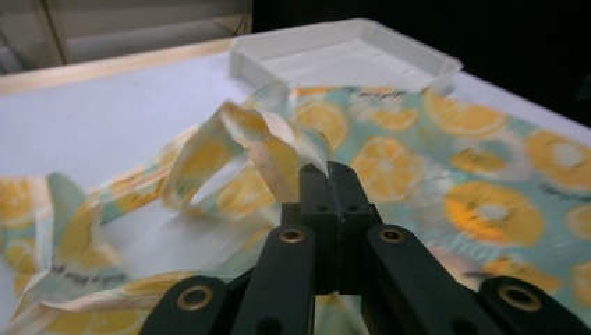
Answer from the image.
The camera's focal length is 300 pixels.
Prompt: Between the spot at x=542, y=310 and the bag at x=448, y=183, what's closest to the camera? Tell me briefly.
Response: Closer: the spot at x=542, y=310

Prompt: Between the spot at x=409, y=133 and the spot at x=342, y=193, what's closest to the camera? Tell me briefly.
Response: Closer: the spot at x=342, y=193

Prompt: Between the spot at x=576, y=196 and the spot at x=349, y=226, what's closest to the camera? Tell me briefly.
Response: Closer: the spot at x=349, y=226

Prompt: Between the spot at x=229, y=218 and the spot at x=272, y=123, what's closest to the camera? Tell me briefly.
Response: Closer: the spot at x=272, y=123

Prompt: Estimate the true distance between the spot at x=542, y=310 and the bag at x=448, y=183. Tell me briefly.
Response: It comes to 15.0 cm.

